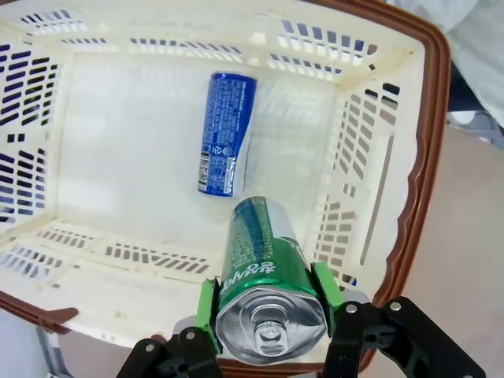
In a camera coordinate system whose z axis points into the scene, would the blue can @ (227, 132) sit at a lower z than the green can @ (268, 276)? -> no
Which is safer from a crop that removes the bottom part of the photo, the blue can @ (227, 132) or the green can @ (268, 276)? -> the blue can
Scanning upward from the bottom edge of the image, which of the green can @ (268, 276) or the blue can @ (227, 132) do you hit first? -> the green can
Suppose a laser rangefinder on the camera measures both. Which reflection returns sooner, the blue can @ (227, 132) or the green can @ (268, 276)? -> the green can
